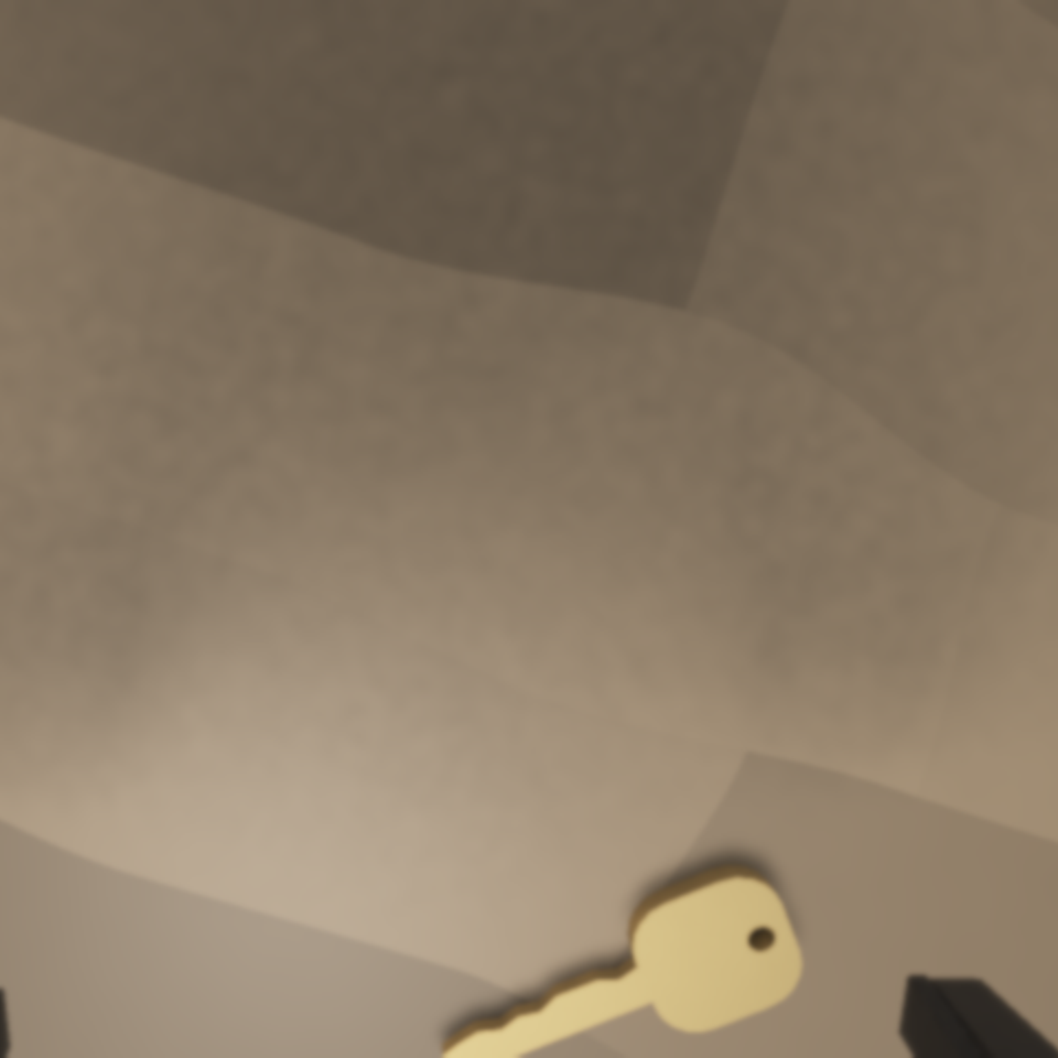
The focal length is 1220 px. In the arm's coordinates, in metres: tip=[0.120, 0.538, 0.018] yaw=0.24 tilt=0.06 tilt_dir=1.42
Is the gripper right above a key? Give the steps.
Key: pixel (666, 968)
Where the gripper would land: (432, 842)
Gap right in the picture ≈ 0.032 m
Gap up in the picture ≈ -0.018 m
Picture right, in the arm's axes = (cos(yaw), sin(yaw)) = (cos(0.24), sin(0.24)) = (0.971, 0.238)
Picture up, in the arm's axes = (-sin(yaw), cos(yaw)) = (-0.238, 0.971)
Move = gap right * picture right + gap up * picture up = 0.032 * (0.971, 0.238) + (-0.018) * (-0.238, 0.971) = (0.035, -0.010) m
Target = tip + move = (0.120, 0.538) + (0.035, -0.010) = (0.155, 0.528) m
Length of the move = sqrt(0.035^2 + (-0.010)^2) = 0.036 m
Lined up (within 0.02 m)? 0.036 >= 0.02, so no
